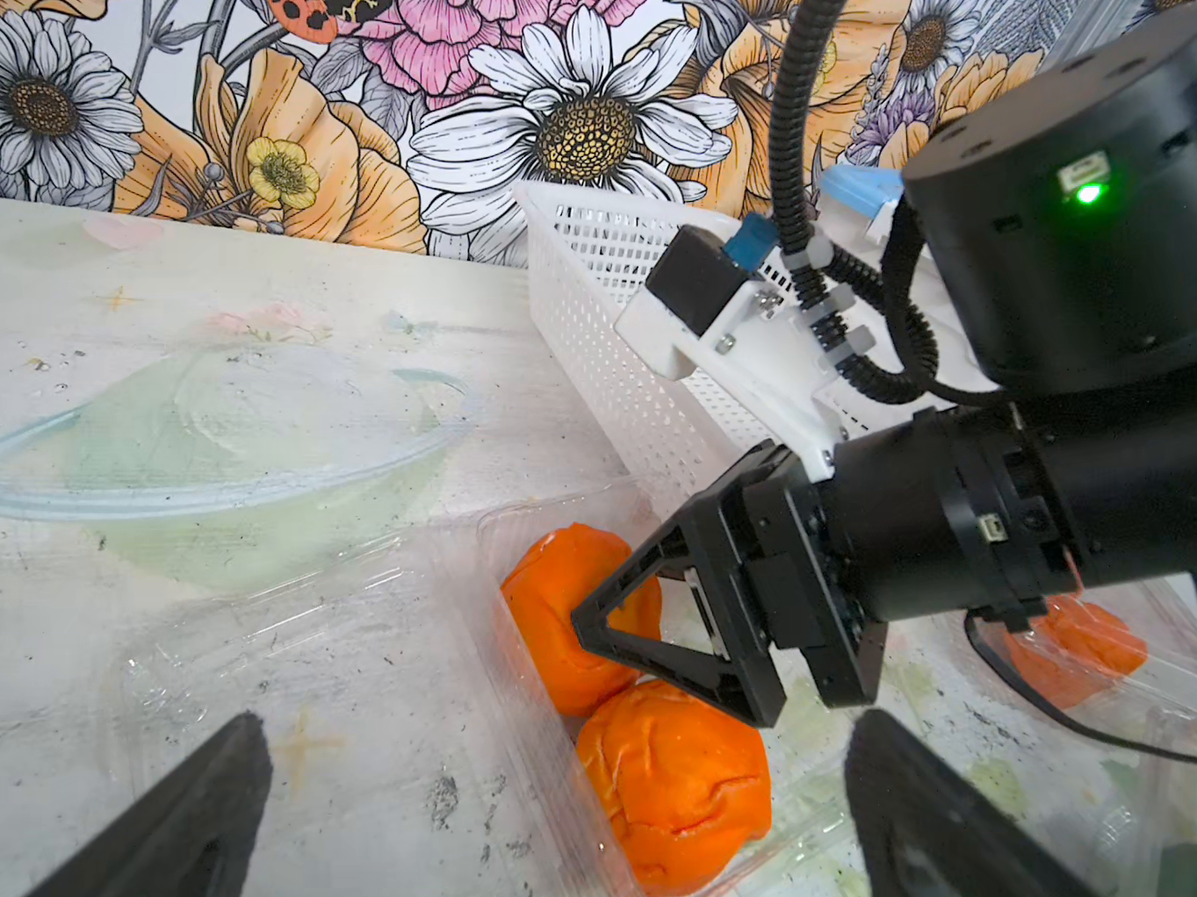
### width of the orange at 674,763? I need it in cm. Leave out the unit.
6.0

